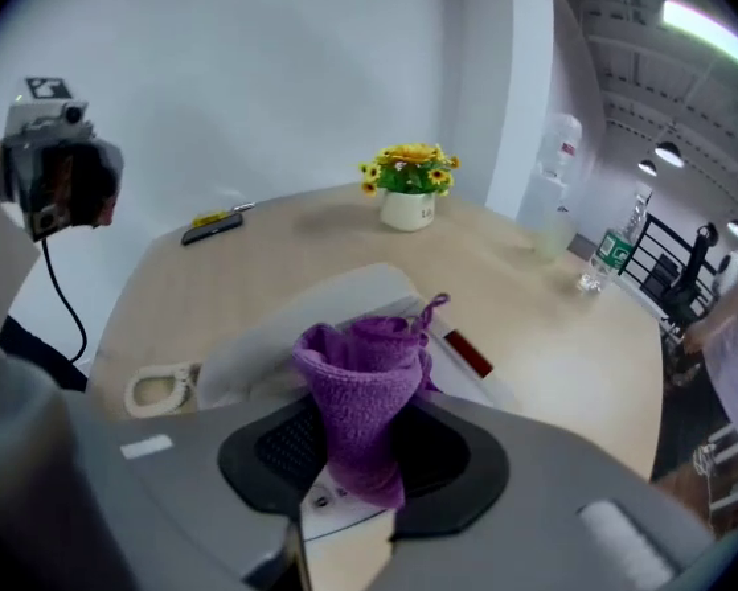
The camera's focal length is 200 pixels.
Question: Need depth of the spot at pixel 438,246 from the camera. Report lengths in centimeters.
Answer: It's 36.3 centimeters away.

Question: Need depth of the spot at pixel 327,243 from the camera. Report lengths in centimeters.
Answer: It's 36.7 centimeters away.

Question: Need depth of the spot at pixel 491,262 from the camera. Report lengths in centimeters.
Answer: It's 33.0 centimeters away.

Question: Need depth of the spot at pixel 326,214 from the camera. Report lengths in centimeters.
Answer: It's 47.6 centimeters away.

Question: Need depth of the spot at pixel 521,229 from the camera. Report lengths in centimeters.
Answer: It's 45.0 centimeters away.

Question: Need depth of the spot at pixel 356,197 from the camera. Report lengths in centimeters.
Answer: It's 57.4 centimeters away.

